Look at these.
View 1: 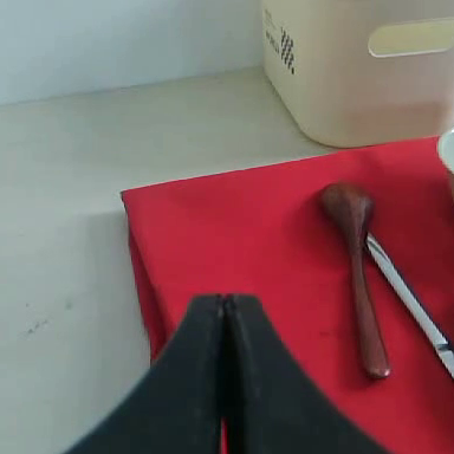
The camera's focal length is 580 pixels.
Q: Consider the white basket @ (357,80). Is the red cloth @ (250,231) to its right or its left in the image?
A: Left.
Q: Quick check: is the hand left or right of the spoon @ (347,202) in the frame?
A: Left.
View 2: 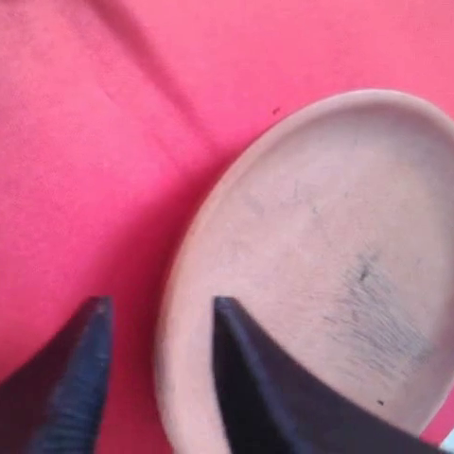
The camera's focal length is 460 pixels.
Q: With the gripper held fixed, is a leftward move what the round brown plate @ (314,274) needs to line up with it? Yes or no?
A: Yes.
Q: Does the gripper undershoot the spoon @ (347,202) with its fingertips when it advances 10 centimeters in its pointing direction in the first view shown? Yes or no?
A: Yes.
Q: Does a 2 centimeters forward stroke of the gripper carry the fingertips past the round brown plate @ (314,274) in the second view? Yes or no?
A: No.
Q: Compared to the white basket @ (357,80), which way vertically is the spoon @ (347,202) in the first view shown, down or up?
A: Down.
